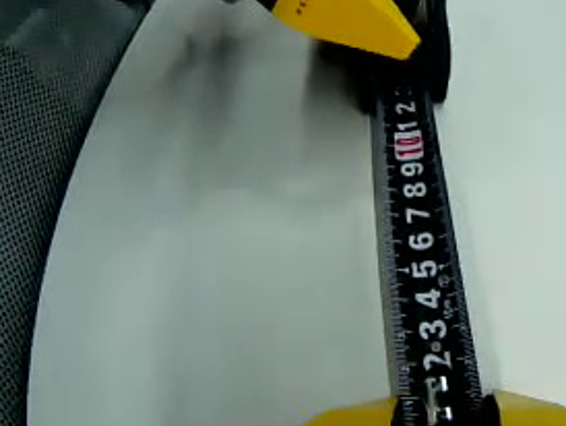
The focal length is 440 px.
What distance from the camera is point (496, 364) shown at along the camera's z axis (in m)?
0.118

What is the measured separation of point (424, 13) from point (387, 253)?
89 millimetres

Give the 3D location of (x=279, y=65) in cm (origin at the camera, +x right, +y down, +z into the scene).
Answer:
(-0.5, -7.7, 22.5)

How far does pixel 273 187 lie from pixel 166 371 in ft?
0.286

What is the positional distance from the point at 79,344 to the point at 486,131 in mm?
205

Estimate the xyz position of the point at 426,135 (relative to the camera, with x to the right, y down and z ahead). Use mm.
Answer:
(52, -29, 152)

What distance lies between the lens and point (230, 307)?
164mm

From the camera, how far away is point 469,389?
4.14 inches

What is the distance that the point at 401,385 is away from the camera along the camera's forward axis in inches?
4.42

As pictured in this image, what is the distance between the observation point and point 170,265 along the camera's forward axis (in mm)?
184

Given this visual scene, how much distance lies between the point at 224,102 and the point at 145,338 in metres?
0.122

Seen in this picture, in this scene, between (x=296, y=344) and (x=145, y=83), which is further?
(x=145, y=83)

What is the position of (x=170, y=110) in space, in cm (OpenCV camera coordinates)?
(-6.6, -5.5, 24.0)

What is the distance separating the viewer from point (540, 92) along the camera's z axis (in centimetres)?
16.0

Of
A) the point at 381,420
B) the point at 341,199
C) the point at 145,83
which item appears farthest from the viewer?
the point at 145,83

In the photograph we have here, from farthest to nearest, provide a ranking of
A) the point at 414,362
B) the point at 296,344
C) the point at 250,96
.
the point at 250,96 → the point at 296,344 → the point at 414,362

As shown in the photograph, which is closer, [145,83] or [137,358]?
[137,358]

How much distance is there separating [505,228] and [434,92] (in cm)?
6.3

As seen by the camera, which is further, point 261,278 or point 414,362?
point 261,278

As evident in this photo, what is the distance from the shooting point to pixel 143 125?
0.243 metres

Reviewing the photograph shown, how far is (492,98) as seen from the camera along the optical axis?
167mm

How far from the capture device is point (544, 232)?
13.1cm
